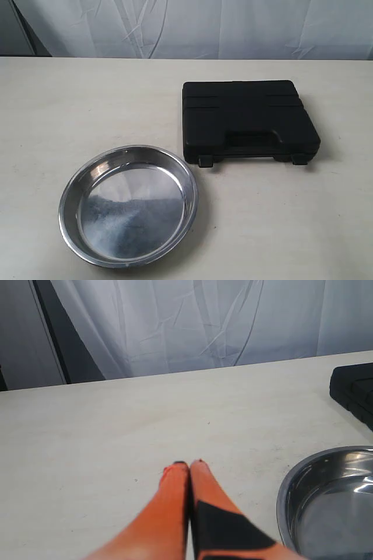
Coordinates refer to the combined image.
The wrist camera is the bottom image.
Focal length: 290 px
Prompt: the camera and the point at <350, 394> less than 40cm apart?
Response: no

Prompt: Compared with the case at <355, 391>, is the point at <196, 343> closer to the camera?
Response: no

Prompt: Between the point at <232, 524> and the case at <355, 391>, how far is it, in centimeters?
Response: My estimate is 50.1cm.

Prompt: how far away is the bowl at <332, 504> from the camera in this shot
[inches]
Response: Somewhere near 13.5in.

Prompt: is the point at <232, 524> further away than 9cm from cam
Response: no

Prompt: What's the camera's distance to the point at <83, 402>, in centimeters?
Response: Approximately 62.7cm.

